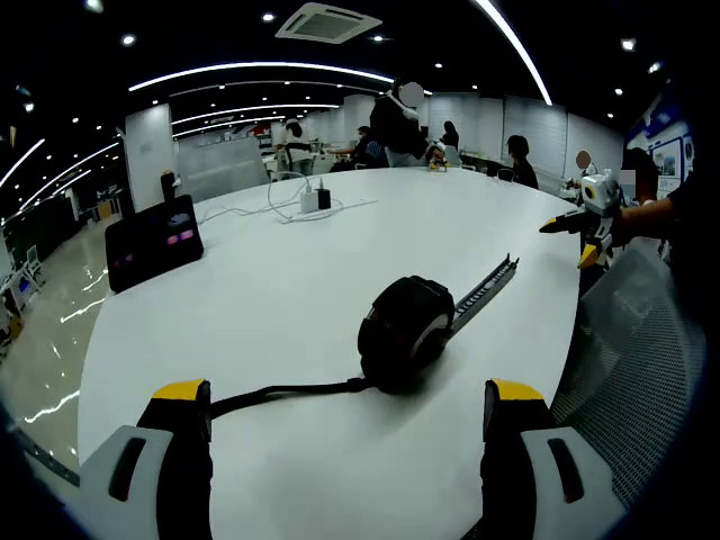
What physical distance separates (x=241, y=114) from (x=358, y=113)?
10.584 feet

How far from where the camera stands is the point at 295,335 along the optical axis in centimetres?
25.1

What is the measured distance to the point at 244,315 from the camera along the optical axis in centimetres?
27.7

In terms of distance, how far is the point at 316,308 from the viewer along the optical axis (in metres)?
0.290

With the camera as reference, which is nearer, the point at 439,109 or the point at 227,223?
the point at 227,223

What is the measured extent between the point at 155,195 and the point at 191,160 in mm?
4030

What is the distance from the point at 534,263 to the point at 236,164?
1275 millimetres

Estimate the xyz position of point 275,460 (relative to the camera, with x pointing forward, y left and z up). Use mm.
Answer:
(132, 59, -141)

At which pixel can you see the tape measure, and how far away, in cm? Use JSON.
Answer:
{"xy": [405, 329], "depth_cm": 15.2}

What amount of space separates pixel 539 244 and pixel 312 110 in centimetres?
702.5

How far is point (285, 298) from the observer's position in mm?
308

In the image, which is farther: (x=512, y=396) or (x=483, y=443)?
(x=483, y=443)

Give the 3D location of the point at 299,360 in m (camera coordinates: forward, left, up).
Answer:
(0.223, 0.054, -0.086)

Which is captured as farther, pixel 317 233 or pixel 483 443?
pixel 317 233

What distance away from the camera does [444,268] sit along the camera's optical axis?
370 mm

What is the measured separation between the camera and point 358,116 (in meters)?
5.630

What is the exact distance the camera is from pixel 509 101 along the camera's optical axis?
12.220ft

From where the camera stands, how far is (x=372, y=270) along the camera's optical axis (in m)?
0.365
